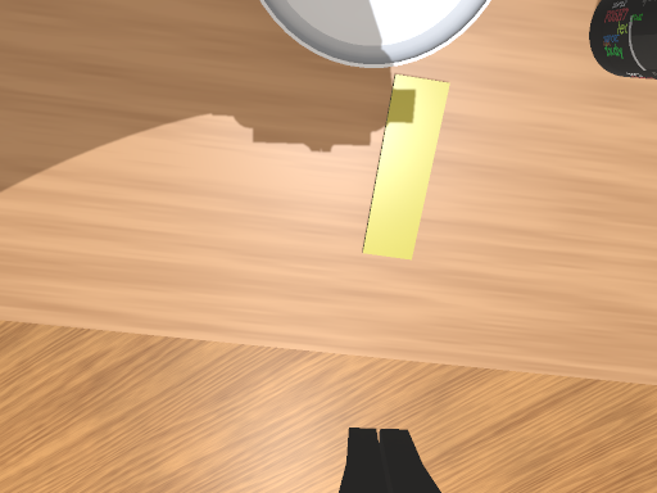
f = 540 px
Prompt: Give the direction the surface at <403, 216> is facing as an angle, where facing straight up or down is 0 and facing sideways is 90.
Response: 0 deg

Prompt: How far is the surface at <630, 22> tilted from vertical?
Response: 0 deg

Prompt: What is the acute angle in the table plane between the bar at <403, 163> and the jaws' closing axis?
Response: 83 deg

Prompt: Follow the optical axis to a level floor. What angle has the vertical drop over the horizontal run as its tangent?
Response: 70 deg

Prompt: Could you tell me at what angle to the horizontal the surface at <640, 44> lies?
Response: 90 deg

